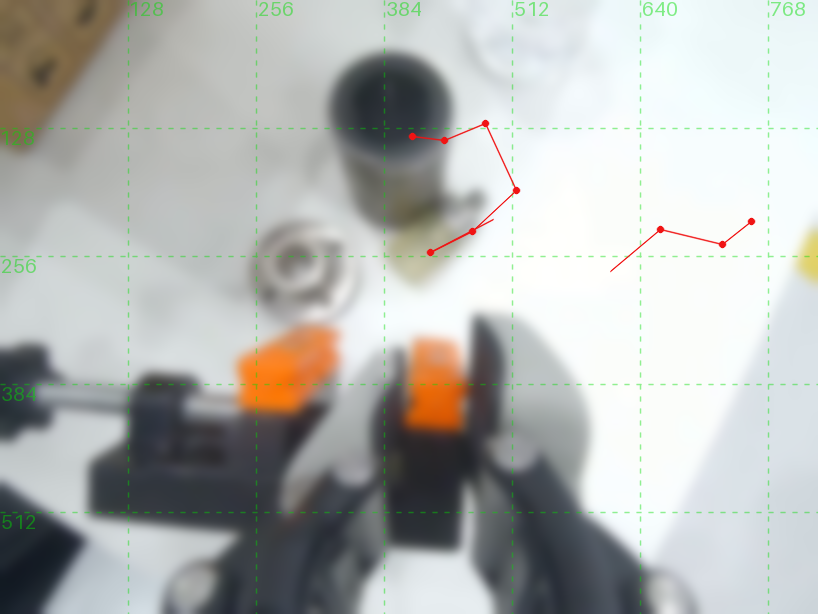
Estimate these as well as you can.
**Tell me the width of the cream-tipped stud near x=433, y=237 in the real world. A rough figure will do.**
1 in

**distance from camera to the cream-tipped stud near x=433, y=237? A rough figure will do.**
9 in

